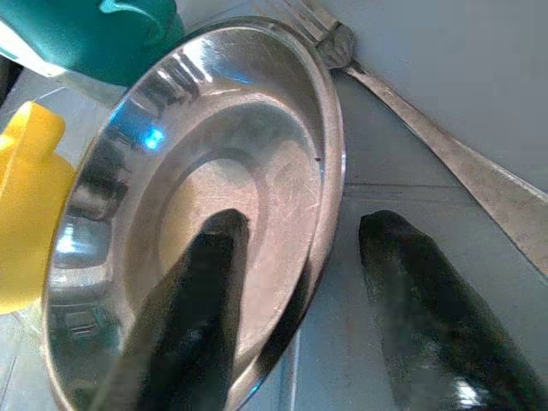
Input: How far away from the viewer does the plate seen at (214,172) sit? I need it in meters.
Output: The depth is 0.169 meters.
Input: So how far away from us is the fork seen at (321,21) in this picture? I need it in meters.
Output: Roughly 0.148 meters from the viewpoint.
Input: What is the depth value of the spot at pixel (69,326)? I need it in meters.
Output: 0.158 meters or so.
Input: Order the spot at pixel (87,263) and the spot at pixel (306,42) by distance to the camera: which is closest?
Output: Should be the spot at pixel (306,42).
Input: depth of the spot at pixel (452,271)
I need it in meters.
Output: It's roughly 0.074 meters from the lens.
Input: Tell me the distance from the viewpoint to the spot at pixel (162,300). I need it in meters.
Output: It's about 0.065 meters away.
